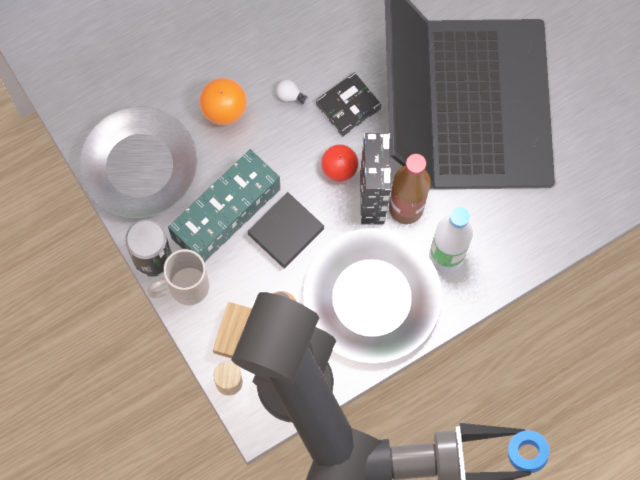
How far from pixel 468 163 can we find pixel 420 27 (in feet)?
0.822

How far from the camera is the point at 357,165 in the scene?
2506 mm

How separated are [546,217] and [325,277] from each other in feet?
1.283

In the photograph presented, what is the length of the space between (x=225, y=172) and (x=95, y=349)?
824 millimetres

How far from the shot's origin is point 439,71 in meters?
2.581

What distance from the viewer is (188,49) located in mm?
2601

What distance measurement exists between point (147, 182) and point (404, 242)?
17.66 inches

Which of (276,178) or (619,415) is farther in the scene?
(619,415)

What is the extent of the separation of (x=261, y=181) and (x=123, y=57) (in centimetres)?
35.8

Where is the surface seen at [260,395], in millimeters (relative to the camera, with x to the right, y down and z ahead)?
(-96, 251, 2400)

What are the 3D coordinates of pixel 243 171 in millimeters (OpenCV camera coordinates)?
(-127, -114, 2464)

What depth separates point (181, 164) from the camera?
99.67 inches

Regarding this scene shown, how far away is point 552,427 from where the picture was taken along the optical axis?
10.192 feet

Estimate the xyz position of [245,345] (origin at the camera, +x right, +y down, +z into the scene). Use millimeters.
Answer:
(-105, 149, 2103)

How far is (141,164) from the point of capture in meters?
2.537

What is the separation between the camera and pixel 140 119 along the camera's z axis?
254.9cm

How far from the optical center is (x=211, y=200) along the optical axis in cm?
245.0

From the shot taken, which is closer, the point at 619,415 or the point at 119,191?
the point at 119,191

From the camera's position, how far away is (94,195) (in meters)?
2.502

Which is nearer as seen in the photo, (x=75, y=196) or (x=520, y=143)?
(x=520, y=143)

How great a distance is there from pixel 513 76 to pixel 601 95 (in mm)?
157
